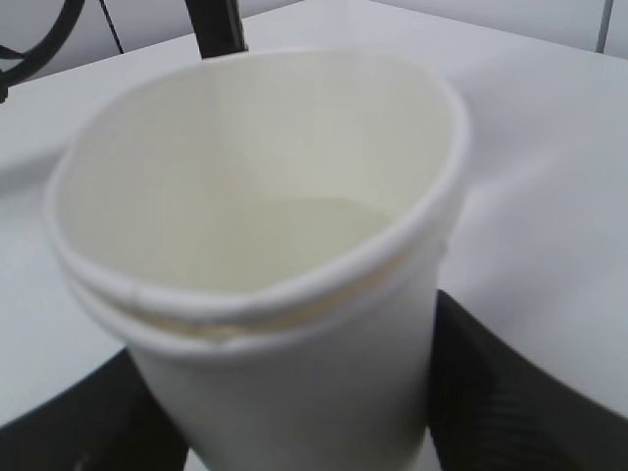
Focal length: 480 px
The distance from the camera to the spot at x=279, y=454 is 79 mm.
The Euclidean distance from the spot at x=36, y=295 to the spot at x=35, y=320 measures 21 mm.
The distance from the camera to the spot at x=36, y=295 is 259 mm.
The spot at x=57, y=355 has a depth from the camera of 221 mm.
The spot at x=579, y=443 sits 63 mm from the camera.
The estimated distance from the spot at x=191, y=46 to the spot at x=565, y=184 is 508 mm.
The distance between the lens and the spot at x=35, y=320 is 243 mm.
